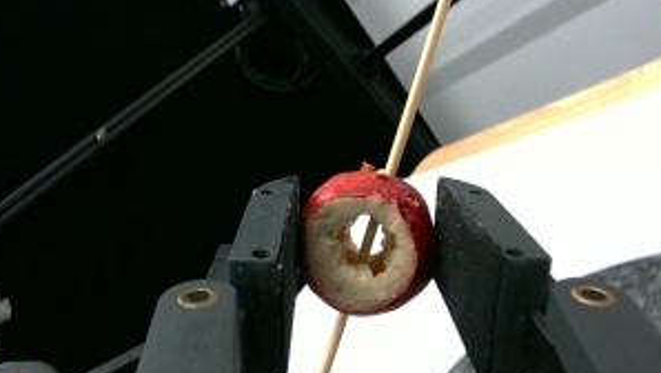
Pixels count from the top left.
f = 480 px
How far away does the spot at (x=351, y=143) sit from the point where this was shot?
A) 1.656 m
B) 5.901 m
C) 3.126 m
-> A
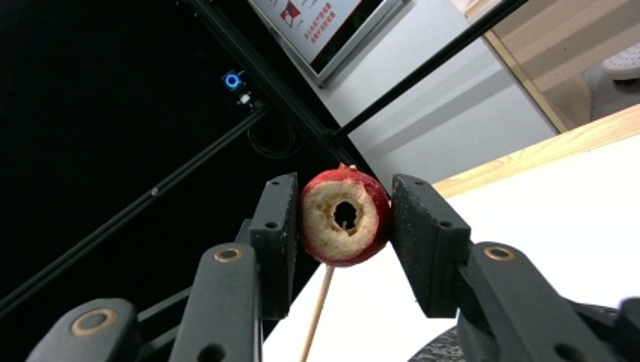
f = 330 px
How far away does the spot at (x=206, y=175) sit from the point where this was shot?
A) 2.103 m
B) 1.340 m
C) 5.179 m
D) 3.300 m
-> B
